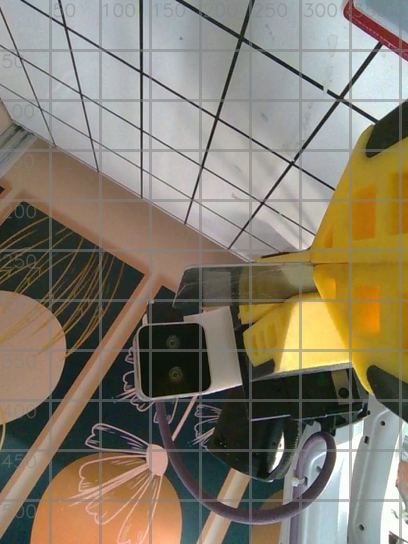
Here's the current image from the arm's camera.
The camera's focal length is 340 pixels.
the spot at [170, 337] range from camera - 199 millimetres
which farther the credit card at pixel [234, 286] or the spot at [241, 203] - the spot at [241, 203]
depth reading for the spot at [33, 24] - 399 millimetres
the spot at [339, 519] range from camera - 303 millimetres
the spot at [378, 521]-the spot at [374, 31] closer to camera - the spot at [374, 31]
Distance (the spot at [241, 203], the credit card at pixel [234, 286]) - 413 millimetres
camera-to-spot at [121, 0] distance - 313 millimetres
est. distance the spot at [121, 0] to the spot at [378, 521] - 567 millimetres
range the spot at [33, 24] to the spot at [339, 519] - 625 millimetres
